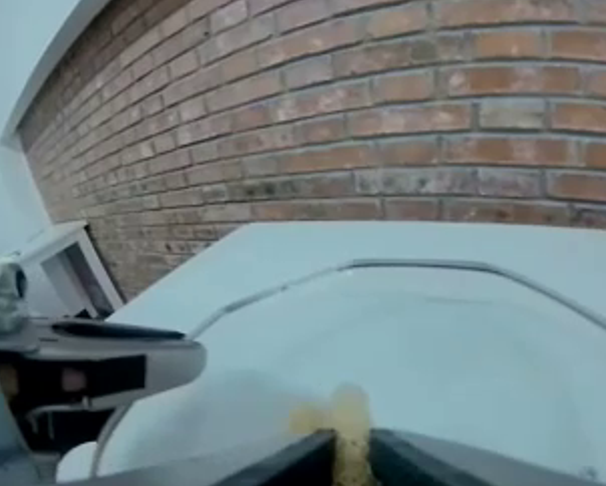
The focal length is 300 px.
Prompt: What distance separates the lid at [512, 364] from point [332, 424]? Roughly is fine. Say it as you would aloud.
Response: eighteen centimetres

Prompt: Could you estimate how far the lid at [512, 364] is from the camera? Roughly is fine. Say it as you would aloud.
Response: nineteen centimetres

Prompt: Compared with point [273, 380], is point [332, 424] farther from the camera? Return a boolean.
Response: false

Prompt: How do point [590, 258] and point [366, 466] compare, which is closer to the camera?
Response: point [366, 466]

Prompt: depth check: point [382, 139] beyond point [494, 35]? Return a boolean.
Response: true

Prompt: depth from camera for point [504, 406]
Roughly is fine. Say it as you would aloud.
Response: seventeen centimetres

